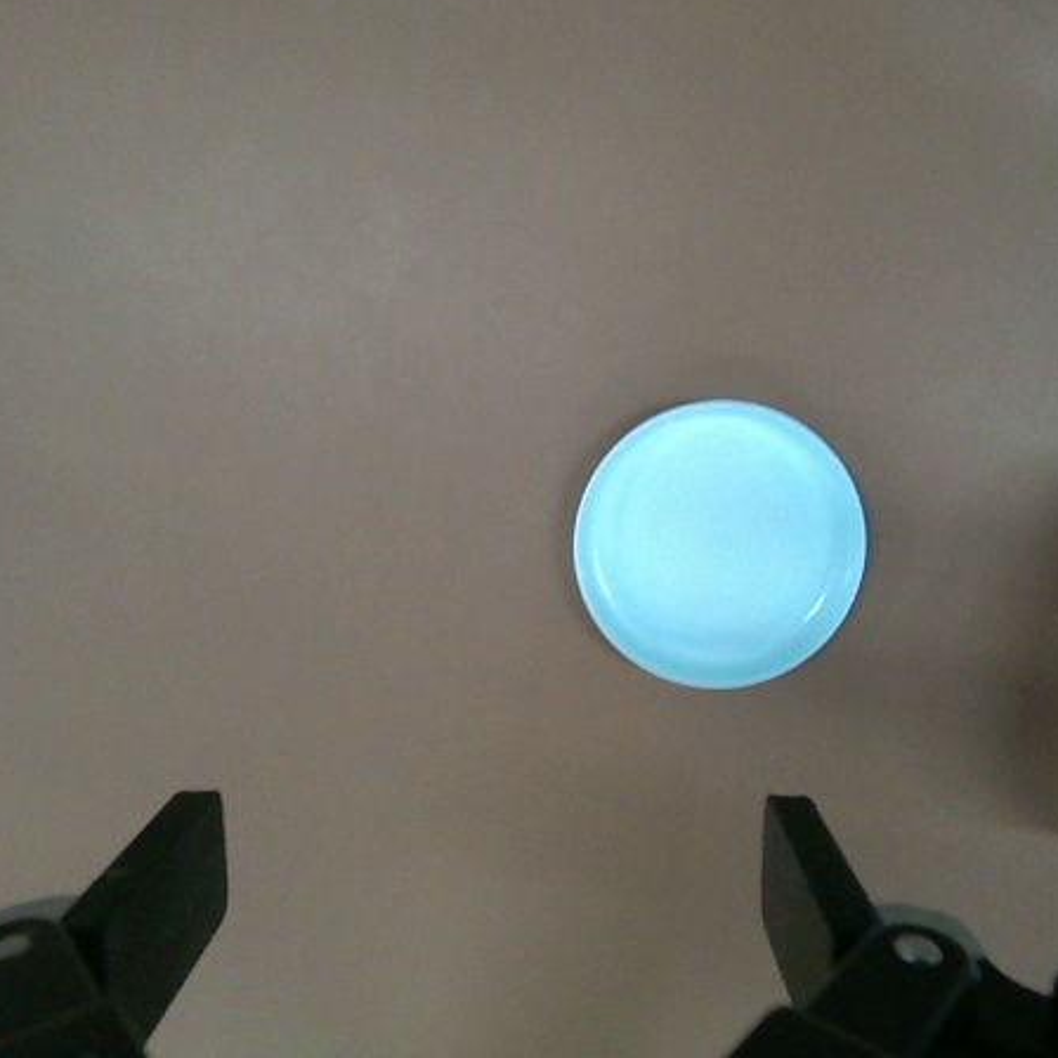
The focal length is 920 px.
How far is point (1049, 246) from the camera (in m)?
0.57
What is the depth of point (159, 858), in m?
0.13
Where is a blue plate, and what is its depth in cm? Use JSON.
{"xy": [721, 544], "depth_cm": 60.0}
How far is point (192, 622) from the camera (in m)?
0.64
